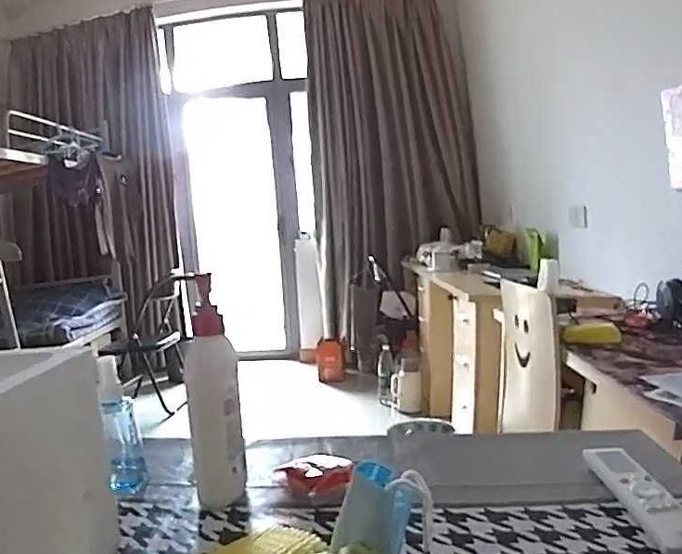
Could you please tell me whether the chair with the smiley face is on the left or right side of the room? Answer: It is on the right side.
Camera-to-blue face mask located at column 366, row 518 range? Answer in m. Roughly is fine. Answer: 0.3 m
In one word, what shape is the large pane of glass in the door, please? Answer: Rectangular
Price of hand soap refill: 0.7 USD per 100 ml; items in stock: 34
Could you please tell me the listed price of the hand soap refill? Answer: 0.7 USD per 100 ml
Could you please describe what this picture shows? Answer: It shows a bright room with a bunk bed on the left, desks along the right wall, and a table in front holding bottles, a red packet and a white remote control.
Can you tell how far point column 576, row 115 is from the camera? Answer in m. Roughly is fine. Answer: 2.2 m
